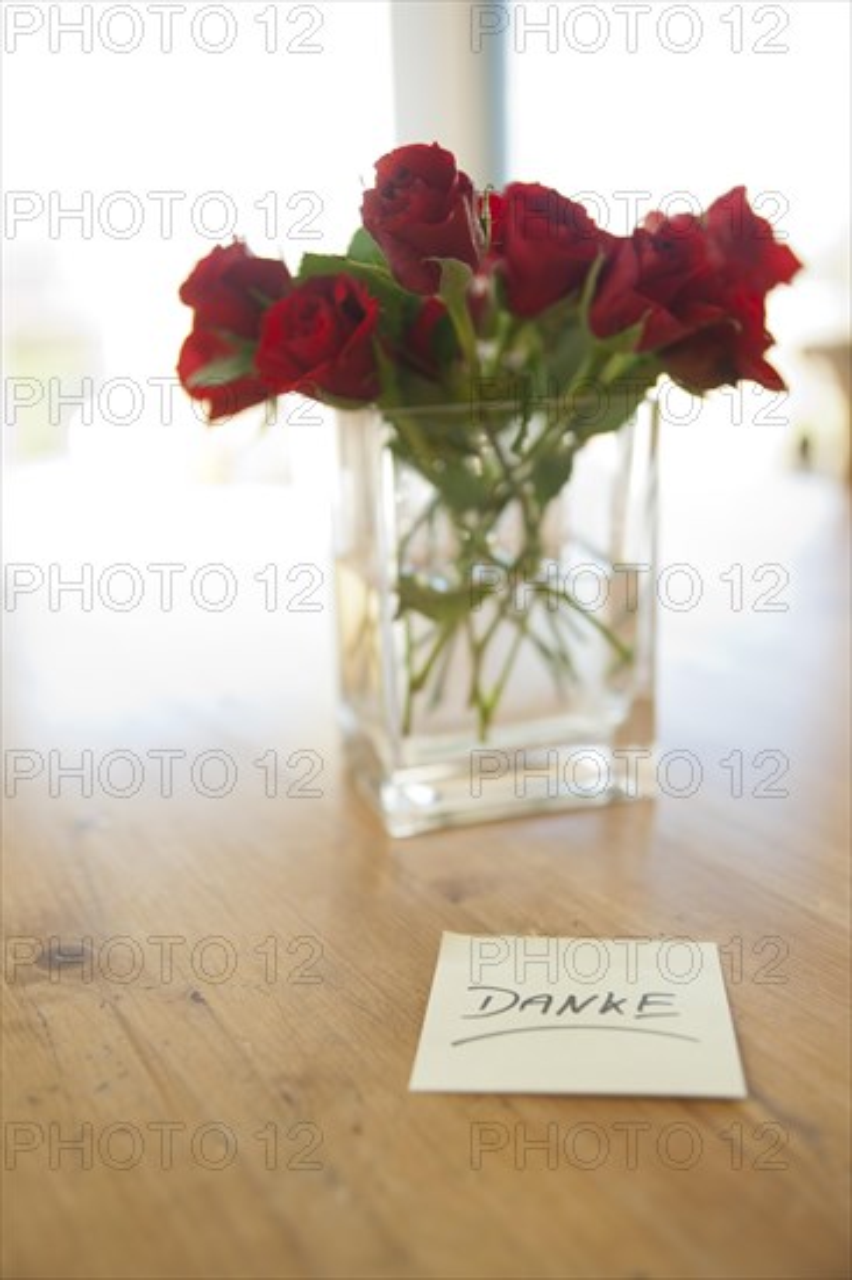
Input: What's the overall length of the note card at [578, 1018] (cm)? Leave out the unit.
Output: 7.9
Input: Hey, how wide's the glass vase at [494, 615] (cm)? Leave out the unit.
Output: 9.8
Input: Report the longest visible dimension of the handwritten word danke at [571, 1004]. Use cm. Leave out the unit.
Output: 5.5
